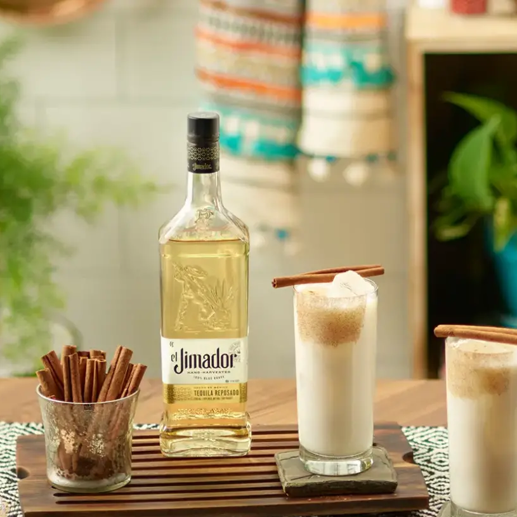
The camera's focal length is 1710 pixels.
camera-to-slatted wood tray distance ... 1.47 m.
camera-to-tequila bottle distance ... 1.49 m.
camera-to-cinnamon stick bundle @ column 96, row 417 distance ... 1.43 m.
camera-to-tall glass of creamy cocktail @ column 337, row 372 distance ... 1.45 m.
camera-to-spot at column 119, row 483 distance ... 1.47 m.
